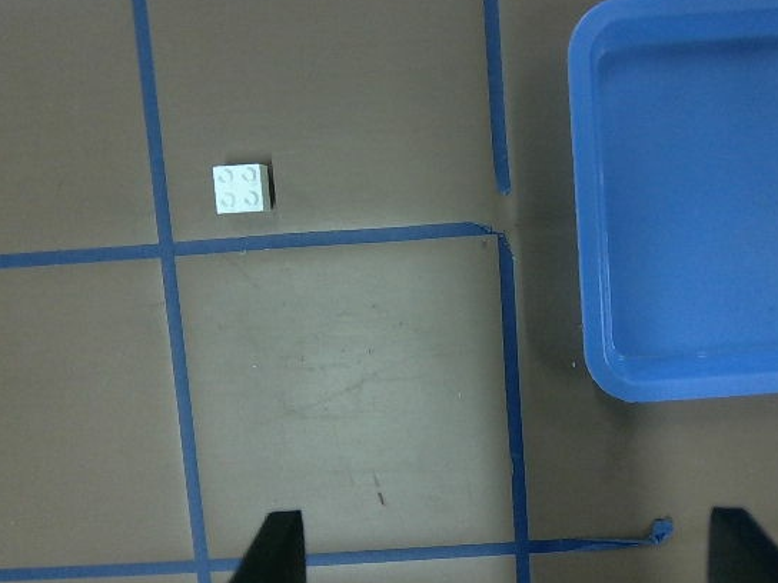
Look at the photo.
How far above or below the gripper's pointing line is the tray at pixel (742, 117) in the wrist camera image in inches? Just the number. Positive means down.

-5.3

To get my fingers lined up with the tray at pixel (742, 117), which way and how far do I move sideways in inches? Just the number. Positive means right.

7.2

